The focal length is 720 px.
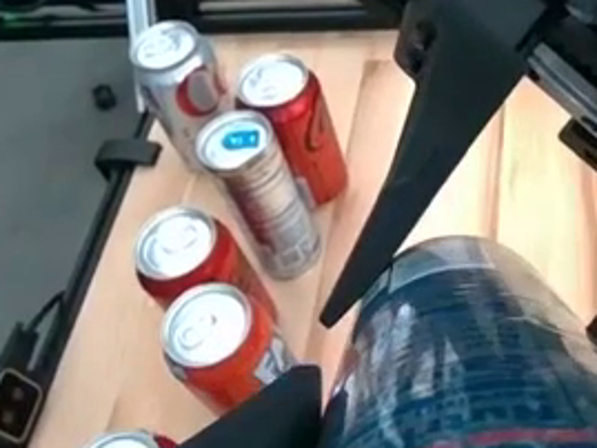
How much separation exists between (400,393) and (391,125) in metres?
0.588

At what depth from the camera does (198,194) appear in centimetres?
66.3

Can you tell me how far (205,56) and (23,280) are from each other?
52.21 inches

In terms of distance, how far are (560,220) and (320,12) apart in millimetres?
346

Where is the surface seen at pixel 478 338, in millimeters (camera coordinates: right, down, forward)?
(23, 15, 90)

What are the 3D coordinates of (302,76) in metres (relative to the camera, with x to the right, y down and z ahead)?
(0.006, -0.107, 0.538)

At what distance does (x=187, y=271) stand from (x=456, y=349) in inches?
14.97

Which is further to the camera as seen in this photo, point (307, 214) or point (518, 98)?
point (518, 98)

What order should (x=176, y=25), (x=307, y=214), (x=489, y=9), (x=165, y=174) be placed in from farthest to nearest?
(x=165, y=174) → (x=176, y=25) → (x=307, y=214) → (x=489, y=9)

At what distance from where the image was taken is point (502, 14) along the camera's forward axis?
0.486 ft

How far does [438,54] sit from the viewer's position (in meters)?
0.154

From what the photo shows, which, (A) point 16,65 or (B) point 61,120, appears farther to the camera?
(A) point 16,65

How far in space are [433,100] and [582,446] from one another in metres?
0.108

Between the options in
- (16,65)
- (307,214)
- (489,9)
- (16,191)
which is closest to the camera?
(489,9)

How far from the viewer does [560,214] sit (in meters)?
0.551

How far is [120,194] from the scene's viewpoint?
687 millimetres

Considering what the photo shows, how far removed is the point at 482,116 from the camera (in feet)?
0.505

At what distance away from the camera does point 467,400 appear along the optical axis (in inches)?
2.83

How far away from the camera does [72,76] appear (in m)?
2.182

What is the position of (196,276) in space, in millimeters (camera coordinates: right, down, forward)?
(-60, 33, 460)

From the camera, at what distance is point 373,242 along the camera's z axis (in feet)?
0.536

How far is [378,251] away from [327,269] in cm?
41.6
